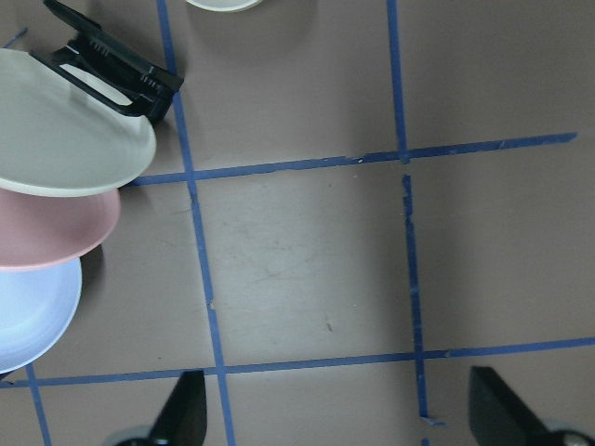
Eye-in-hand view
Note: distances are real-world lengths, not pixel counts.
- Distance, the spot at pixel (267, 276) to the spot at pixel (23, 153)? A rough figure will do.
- 270 millimetres
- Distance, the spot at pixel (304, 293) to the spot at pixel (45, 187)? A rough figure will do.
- 289 millimetres
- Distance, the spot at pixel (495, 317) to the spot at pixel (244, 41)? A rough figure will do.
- 420 millimetres
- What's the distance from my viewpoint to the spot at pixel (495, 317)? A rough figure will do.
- 504 millimetres
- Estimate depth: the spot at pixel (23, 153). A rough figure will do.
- 359 millimetres
